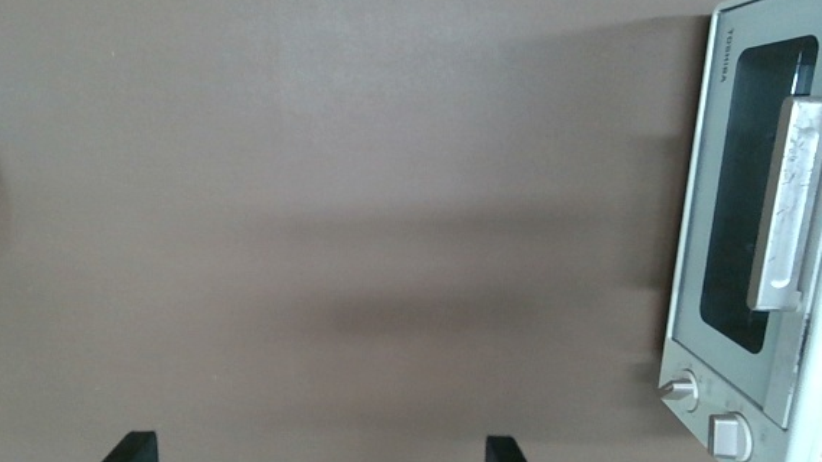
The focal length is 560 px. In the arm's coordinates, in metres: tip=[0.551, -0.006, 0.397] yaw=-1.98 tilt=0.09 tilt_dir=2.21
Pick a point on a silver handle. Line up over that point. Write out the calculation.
Silver handle: at (788, 197)
Going straight down, the gripper lands at: (376, 216)
Offset right in the image ≈ 0.260 m
Offset up in the image ≈ 0.039 m
Image right, in the arm's axes = (cos(yaw), sin(yaw)) = (cos(-1.98), sin(-1.98)) = (-0.398, -0.917)
Image up, in the arm's axes = (-sin(yaw), cos(yaw)) = (0.917, -0.398)
Move = offset right × image right + offset up × image up = 0.260 × (-0.398, -0.917) + 0.039 × (0.917, -0.398) = (-0.068, -0.254) m
Target = tip + move = (0.551, -0.006) + (-0.068, -0.254) = (0.483, -0.260) m
Length of the move = √((-0.068)² + (-0.254)²) = 0.263 m
Lined up already (within 0.02 m)? 0.263 ≥ 0.02, so no
